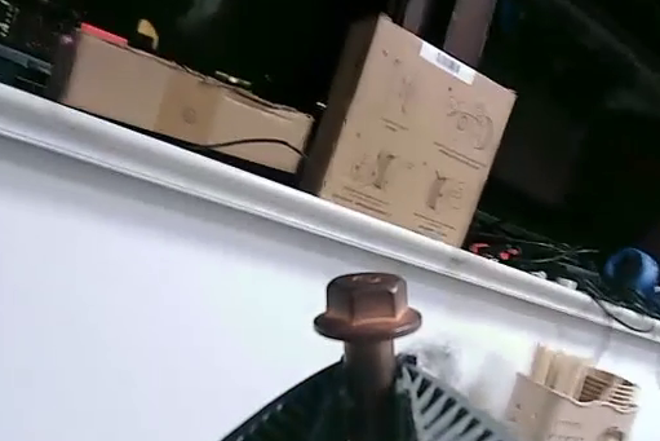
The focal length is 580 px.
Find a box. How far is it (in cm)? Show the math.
Pixel: (410, 129)
Edge pixels: (377, 216), (438, 51)
Size in pixels = sqrt((438 - 377)^2 + (216 - 51)^2) = 176 px
Actual size: about 21.3 cm
Depth = focal length * actual size / size in pixels = 580 * 21.3 / 176 = 70.2 cm
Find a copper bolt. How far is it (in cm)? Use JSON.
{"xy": [367, 313], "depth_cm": 12.1}
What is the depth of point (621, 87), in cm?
105.3
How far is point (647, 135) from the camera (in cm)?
110.7
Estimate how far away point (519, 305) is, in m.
0.827
